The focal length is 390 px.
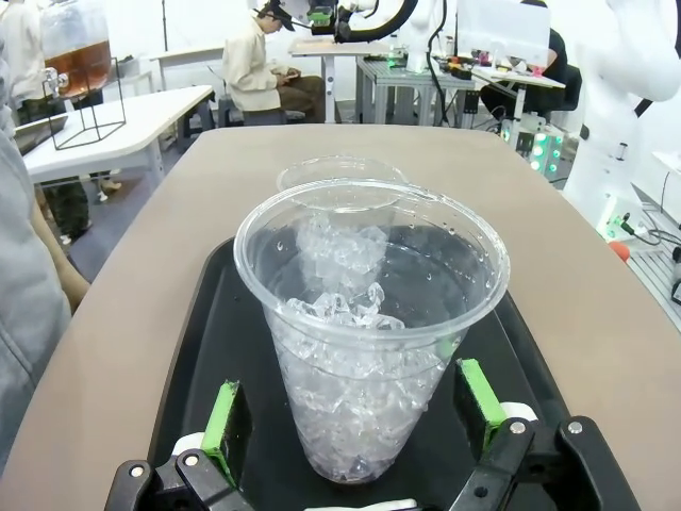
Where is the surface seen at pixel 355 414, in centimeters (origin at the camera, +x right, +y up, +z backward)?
(0.5, -5.4, -13.0)

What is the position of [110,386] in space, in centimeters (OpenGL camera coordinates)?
(-17.4, -9.4, -24.3)

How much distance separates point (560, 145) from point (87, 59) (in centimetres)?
263.2

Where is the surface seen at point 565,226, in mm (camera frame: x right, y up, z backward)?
(284, 46, -434)

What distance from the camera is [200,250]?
38.1 cm

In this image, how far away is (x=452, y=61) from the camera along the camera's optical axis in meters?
2.130

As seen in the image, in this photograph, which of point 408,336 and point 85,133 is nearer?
point 408,336

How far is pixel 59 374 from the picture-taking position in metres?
0.245

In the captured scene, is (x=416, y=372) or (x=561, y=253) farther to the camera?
(x=561, y=253)

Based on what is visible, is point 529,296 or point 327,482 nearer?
point 327,482

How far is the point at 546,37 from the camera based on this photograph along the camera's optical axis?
5.247 feet

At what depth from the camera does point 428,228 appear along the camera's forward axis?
0.158 metres

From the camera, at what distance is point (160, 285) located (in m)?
0.336

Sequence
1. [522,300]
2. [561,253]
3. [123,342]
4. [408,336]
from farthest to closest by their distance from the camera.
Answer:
[561,253], [522,300], [123,342], [408,336]

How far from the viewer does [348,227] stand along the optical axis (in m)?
0.164

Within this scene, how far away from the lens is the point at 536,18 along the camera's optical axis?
1.560 m

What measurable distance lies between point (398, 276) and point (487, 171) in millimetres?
451

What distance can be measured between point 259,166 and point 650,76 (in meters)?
0.627

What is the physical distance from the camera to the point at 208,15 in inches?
106.96

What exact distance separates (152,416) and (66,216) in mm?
2299

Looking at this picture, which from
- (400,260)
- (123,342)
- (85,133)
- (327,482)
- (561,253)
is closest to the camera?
(400,260)

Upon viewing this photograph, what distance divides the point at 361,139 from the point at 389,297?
513mm

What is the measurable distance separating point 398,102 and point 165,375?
103.37 inches
